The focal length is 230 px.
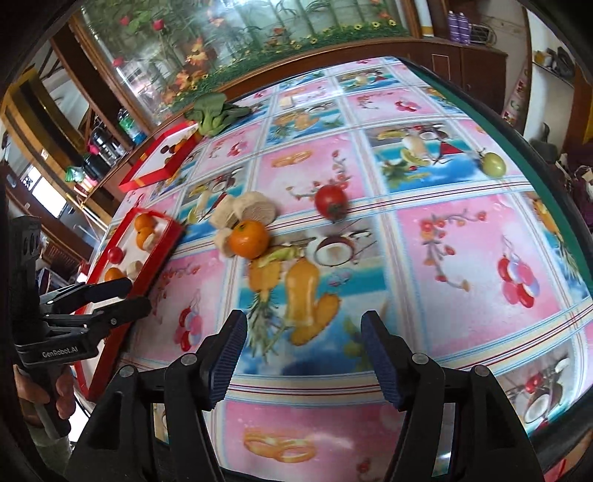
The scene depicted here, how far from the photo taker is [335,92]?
1.202ft

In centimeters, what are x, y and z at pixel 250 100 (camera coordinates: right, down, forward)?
(-13.9, -41.4, 49.8)

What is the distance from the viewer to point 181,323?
0.199 m

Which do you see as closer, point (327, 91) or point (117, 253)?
point (117, 253)

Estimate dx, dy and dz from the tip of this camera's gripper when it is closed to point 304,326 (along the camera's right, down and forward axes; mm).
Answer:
(0, 15, 30)

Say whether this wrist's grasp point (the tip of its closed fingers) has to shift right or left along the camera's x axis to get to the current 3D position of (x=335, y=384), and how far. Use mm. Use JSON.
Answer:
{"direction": "right", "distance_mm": 19}

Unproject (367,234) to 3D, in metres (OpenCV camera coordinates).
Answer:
(0.053, -0.017, 0.183)

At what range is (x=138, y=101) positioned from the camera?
957 millimetres

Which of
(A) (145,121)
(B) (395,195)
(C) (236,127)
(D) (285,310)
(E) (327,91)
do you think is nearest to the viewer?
(D) (285,310)

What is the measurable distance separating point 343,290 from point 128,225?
1.364 ft

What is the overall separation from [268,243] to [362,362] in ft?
0.440

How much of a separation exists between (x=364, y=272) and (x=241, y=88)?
133.1 cm

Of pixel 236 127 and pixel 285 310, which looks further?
pixel 236 127

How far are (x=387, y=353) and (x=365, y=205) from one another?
0.149 meters

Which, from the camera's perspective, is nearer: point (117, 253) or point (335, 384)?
point (335, 384)

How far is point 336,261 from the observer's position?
17.9 centimetres

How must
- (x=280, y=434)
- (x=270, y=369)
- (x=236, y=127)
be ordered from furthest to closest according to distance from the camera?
(x=236, y=127)
(x=270, y=369)
(x=280, y=434)

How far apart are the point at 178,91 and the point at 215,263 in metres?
1.440

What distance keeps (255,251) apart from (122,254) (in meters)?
0.299

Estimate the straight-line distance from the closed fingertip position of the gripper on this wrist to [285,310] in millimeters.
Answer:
45

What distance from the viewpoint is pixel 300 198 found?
0.231 meters

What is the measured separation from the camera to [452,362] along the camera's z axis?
0.353ft

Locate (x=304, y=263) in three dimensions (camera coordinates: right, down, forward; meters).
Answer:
(0.002, 0.006, 0.189)

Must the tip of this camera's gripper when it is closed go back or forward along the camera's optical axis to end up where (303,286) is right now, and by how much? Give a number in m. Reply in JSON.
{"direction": "forward", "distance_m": 0.048}

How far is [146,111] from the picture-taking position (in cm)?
103.7

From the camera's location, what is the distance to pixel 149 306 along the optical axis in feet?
0.508

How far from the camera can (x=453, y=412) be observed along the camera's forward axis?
8.8 centimetres
